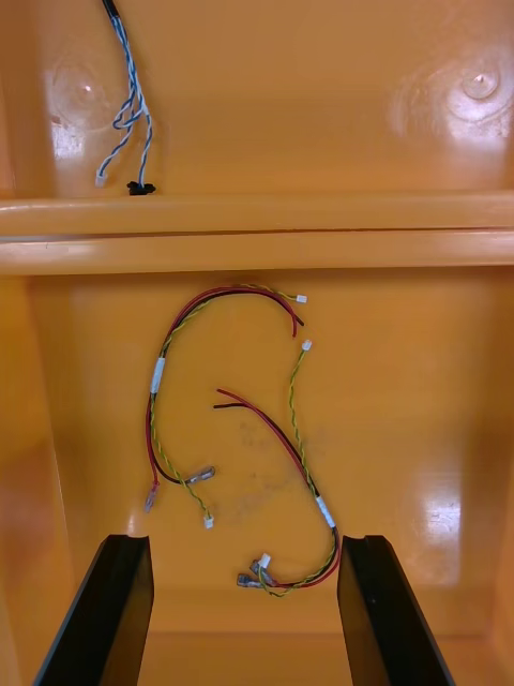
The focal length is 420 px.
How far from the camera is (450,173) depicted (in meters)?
0.230

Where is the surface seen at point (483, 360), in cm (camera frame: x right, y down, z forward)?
(14.3, 1.1, 25.5)

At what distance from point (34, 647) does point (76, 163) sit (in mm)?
289

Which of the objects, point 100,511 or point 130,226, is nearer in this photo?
point 130,226

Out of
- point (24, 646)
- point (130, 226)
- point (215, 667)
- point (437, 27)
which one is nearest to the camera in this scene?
point (130, 226)

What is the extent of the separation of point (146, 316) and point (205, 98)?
4.90 inches

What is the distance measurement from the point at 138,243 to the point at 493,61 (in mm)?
205

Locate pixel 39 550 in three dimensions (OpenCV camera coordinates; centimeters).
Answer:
(-13.0, 12.9, 26.1)

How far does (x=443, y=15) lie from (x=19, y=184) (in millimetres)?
241

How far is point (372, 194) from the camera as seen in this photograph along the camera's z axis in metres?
0.176

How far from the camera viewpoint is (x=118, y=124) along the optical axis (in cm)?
22.5

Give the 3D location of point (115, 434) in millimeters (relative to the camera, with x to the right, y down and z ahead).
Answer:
(-86, 59, 272)

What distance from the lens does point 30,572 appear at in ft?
0.823

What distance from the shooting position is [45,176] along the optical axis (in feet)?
0.769

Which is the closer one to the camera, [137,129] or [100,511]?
[137,129]

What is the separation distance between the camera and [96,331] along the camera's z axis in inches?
10.10

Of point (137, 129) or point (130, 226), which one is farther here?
point (137, 129)

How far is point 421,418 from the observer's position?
0.265m

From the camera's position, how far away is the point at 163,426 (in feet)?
0.885

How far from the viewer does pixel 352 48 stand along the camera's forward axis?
21.6 cm

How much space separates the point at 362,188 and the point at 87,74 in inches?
6.28

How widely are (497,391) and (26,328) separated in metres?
0.291

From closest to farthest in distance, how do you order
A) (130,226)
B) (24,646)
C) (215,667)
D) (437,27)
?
1. (130,226)
2. (437,27)
3. (24,646)
4. (215,667)
